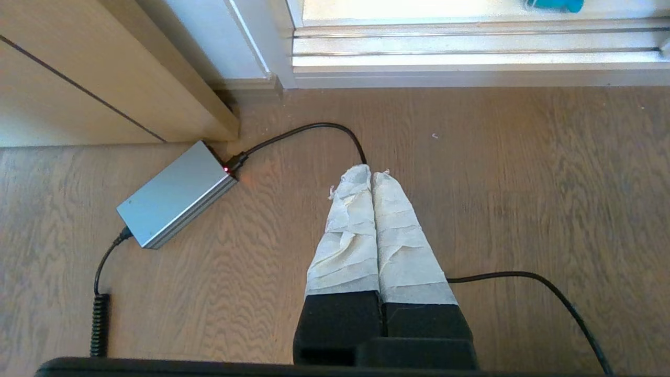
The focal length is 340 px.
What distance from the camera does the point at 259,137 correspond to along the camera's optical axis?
2.456 feet

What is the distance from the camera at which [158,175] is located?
692 millimetres

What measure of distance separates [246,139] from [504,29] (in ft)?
1.89

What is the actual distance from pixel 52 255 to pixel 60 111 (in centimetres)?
32.9

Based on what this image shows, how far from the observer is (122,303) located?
69.1cm

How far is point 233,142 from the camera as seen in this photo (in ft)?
2.45

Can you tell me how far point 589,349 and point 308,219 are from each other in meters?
0.56

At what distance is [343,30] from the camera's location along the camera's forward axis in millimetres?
708

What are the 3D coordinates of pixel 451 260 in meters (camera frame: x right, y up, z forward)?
(0.226, -0.130, 0.656)

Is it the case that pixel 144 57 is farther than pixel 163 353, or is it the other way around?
pixel 163 353

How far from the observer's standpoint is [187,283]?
2.259 ft

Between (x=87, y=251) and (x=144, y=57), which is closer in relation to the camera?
(x=144, y=57)

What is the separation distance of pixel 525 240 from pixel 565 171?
16.5cm

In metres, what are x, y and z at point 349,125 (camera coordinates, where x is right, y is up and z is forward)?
(0.032, 0.145, 0.737)

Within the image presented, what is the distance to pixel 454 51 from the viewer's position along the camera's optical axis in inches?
26.58

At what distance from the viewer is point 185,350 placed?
65.9cm

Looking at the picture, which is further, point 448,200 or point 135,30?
point 448,200

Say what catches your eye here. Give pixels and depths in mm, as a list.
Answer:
- floor (523,184): 678 mm
